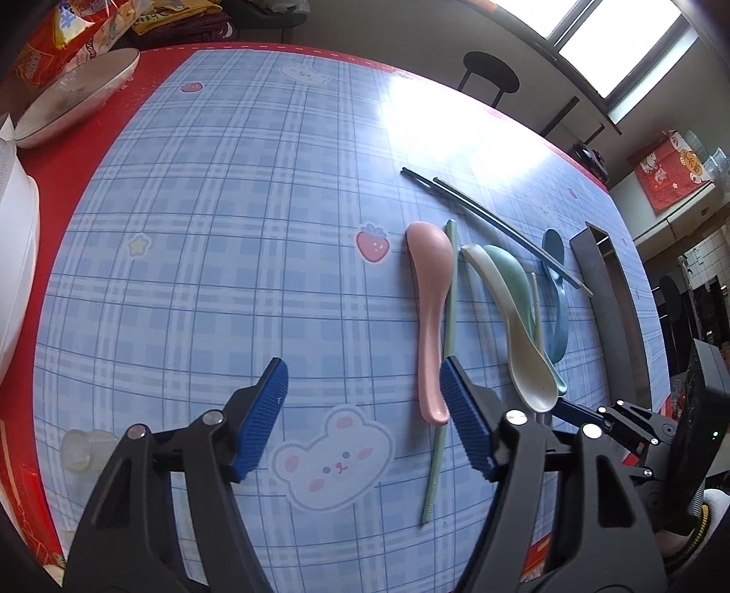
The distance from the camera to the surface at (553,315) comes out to 23.9 centimeters.
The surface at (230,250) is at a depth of 15.8 centimeters.
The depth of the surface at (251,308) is 15.0 centimeters.
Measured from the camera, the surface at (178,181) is 16.2 centimeters away.
